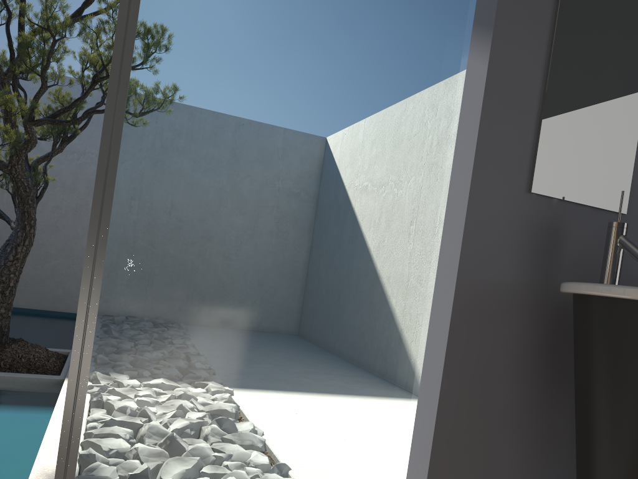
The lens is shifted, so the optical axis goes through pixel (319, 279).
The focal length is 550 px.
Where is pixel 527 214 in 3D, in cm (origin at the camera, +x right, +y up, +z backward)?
(57, 18, -151)

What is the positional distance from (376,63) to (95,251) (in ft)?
2.79

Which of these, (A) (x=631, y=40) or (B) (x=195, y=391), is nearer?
(B) (x=195, y=391)

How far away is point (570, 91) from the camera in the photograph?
1518 mm

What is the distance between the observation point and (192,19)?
1283mm

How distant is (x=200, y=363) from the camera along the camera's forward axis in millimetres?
1341

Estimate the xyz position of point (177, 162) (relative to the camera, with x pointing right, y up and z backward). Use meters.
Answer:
(-0.33, 0.27, -1.29)

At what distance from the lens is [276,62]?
1358 mm

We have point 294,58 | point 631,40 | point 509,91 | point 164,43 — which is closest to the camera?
point 164,43

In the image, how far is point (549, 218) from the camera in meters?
1.54

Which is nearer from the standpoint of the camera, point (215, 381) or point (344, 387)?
point (215, 381)

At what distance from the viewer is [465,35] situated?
154 cm

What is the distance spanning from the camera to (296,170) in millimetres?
1394

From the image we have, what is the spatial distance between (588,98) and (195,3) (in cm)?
108

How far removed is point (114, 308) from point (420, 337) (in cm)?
81

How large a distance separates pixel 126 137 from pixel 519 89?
102cm

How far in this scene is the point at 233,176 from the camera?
4.40ft

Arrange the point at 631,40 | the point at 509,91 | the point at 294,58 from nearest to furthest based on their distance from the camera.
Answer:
the point at 294,58
the point at 509,91
the point at 631,40

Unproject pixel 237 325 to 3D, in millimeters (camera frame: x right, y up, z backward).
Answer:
(-202, -115, -1367)

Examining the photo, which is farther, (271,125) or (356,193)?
(356,193)

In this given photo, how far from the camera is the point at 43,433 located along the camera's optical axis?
2.68 meters

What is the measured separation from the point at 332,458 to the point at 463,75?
1.11 m

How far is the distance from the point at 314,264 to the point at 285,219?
138 millimetres
